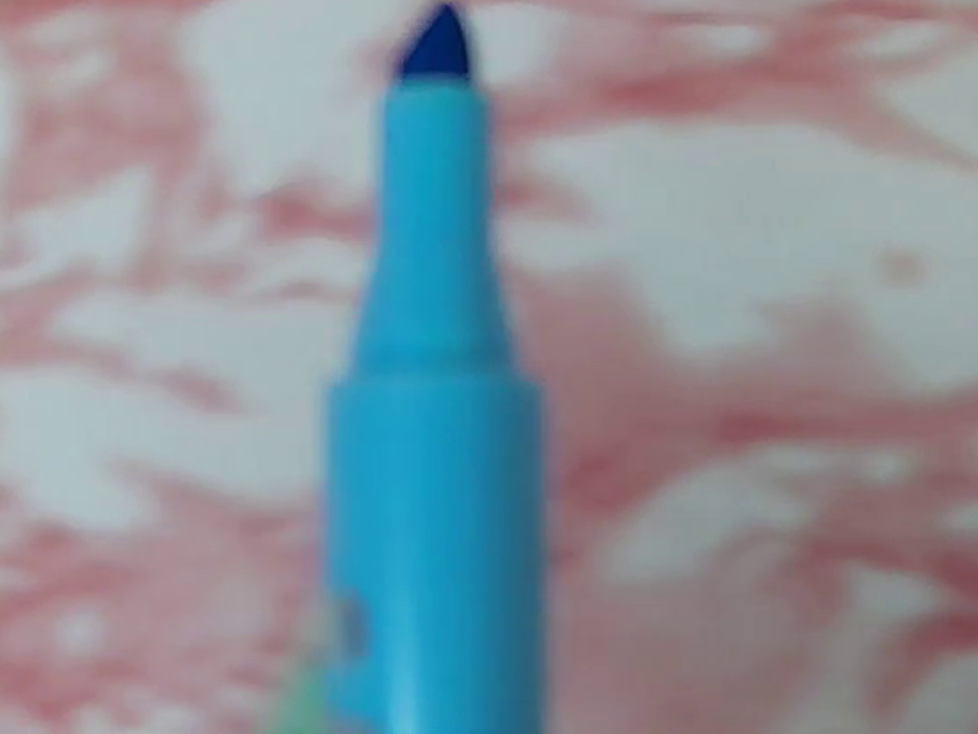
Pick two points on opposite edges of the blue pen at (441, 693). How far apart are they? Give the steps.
True size ≈ 1.5 cm
Edges: (328, 693), (545, 693)
Size in pixels = 545 − 328 = 217 px
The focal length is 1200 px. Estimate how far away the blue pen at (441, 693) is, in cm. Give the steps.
Distance = focal length × true size / size in pixels = 1200 × 1.5 / 217 = 8.3 cm
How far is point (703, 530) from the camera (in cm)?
21.3
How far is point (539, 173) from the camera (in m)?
0.244
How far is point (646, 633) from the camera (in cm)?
20.8
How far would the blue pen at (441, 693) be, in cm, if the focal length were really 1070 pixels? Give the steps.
Distance = focal length × true size / size in pixels = 1070 × 1.5 / 217 = 7.4 cm
